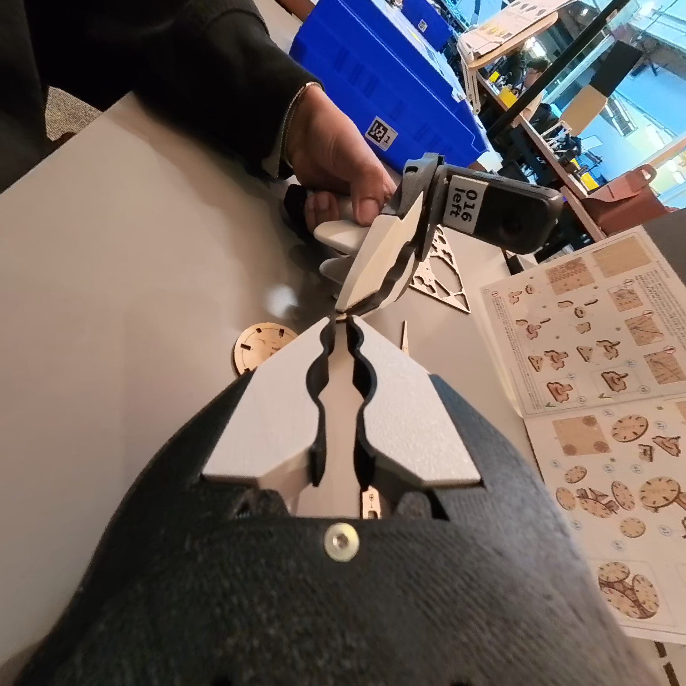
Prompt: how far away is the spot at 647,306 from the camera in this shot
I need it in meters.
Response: The spot at 647,306 sits about 0.291 m away.

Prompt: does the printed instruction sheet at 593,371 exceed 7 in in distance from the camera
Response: yes

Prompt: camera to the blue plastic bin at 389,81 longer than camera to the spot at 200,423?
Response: yes

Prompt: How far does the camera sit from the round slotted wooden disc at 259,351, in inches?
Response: Close to 7.4 in.

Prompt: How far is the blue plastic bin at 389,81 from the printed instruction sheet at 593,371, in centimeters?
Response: About 42.2 cm.

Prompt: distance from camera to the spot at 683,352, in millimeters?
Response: I'd estimate 268 mm.

